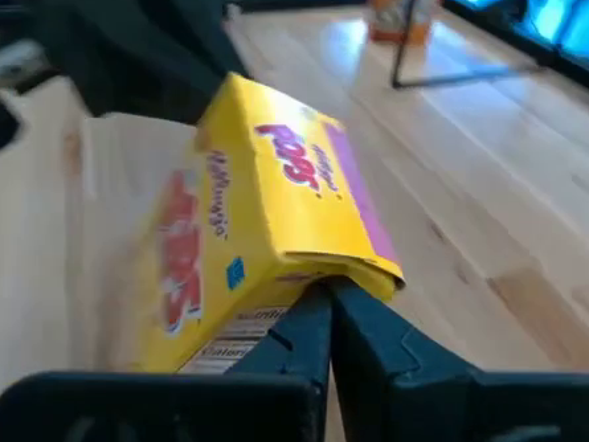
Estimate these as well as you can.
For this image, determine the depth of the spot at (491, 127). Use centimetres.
~38.4 cm.
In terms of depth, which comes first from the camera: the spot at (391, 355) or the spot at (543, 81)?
The spot at (391, 355).
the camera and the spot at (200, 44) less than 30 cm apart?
Yes.
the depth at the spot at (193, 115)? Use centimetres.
~14.9 cm.
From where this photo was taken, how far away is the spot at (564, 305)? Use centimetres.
~24.4 cm.
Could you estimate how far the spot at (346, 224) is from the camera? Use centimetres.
~11.1 cm.
